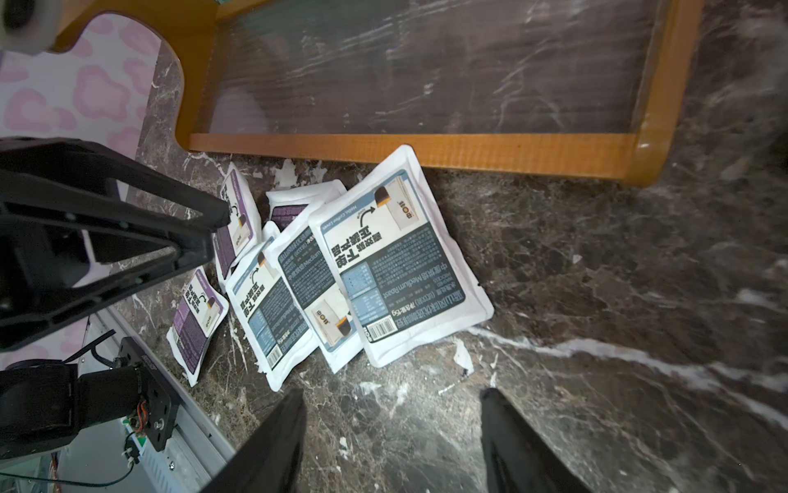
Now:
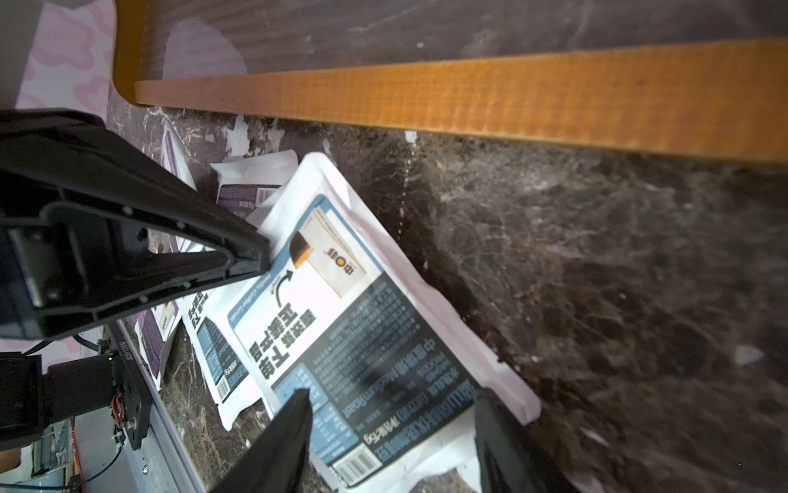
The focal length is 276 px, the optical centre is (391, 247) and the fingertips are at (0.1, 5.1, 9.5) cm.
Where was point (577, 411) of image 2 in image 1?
[513, 304]
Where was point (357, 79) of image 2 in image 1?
[390, 140]
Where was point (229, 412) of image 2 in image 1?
[279, 375]
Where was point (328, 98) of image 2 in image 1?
[370, 149]
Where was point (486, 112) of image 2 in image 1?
[459, 158]
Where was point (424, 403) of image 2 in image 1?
[432, 298]
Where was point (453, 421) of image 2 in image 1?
[445, 311]
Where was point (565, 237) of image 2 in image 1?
[501, 217]
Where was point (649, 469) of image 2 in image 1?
[547, 323]
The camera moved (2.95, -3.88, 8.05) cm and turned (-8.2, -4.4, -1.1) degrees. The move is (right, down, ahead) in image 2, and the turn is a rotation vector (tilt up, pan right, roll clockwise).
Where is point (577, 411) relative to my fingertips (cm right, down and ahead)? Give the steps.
Match in image 1: (513, 304)
Lens distortion: small
With the camera's turn undone = (513, 304) rotated by (8.2, 4.4, 1.1) degrees = (536, 268)
Parallax in y = 268 − 411 = -143 px
Pixels from centre = 268 − 247 = 21 px
Depth = (focal length × move down − pixels from centre × move ahead) ÷ parallax = (276 × (-3.88) − 21 × 8.05) ÷ (-143) = (-1070.88 − 169.05) ÷ (-143) = -1239.93 ÷ (-143) = 8.7 cm
Right of the camera ≈ 5.9 cm
Down from the camera ≈ 4.8 cm
From the fingertips = (right, down, depth) − fingertips = (5.9, 4.8, 8.7) − (0.1, 5.1, 9.5) = (5.8, -0.3, -0.8) cm
Between the fingers? no
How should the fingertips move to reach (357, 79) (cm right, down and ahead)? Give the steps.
Match in image 1: (390, 140)
Lens distortion: small
With the camera's turn undone = (390, 140) rotated by (8.2, 4.4, 1.1) degrees = (415, 91)
Parallax in x = 415 − 357 = 58 px
Pixels from centre = 415 − 391 = 24 px
Depth = (focal length × move right − pixels from centre × move ahead) ÷ parallax = (276 × 2.95 − 24 × 8.05) ÷ 58 = (814.2 − 193.2) ÷ 58 = 621 ÷ 58 = 10.7 cm
Right of the camera ≈ -1.3 cm
Down from the camera ≈ -6.1 cm
From the fingertips = (right, down, depth) − fingertips = (-1.3, -6.1, 10.7) − (0.1, 5.1, 9.5) = (-1.4, -11.2, 1.2) cm
Between the fingers? no
